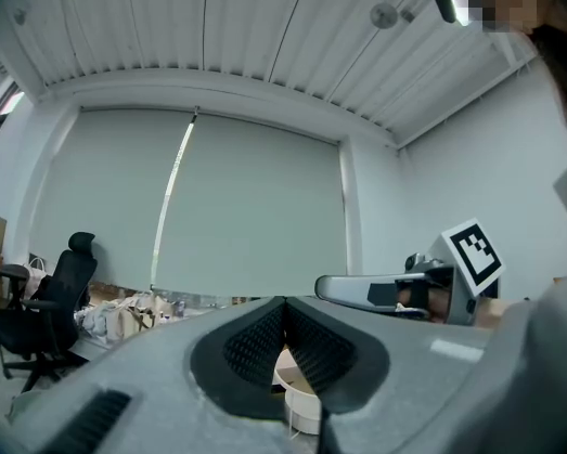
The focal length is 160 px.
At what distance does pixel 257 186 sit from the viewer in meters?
1.486

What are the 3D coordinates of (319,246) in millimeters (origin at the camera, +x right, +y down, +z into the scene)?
(345, 190, 1562)

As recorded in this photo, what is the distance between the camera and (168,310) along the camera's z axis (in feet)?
4.283

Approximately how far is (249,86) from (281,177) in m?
1.048

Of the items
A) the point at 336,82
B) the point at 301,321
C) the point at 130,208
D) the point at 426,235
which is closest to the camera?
the point at 301,321

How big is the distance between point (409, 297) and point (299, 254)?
1380 millimetres

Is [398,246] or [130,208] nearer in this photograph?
[130,208]

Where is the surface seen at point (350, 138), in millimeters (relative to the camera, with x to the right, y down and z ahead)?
(827, -1083, 1762)

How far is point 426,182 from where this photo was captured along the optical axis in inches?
65.73

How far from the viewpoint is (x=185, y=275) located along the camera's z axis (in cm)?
116.5

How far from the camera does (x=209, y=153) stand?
1.406 m

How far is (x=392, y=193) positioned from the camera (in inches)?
70.74

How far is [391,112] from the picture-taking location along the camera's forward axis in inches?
64.06

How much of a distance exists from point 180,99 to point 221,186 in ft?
3.832

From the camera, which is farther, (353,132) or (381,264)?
(353,132)

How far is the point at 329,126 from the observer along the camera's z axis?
173.4cm

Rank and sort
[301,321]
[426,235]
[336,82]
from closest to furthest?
[301,321]
[336,82]
[426,235]

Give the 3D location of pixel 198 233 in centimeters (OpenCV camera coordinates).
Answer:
(-69.1, 5.9, 125.7)

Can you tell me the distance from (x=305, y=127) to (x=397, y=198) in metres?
1.452

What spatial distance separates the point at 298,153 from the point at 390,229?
4.410 feet

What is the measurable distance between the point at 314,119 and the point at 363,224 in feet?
4.289

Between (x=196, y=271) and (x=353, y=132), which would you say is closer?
(x=196, y=271)

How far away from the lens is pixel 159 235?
1.155 meters
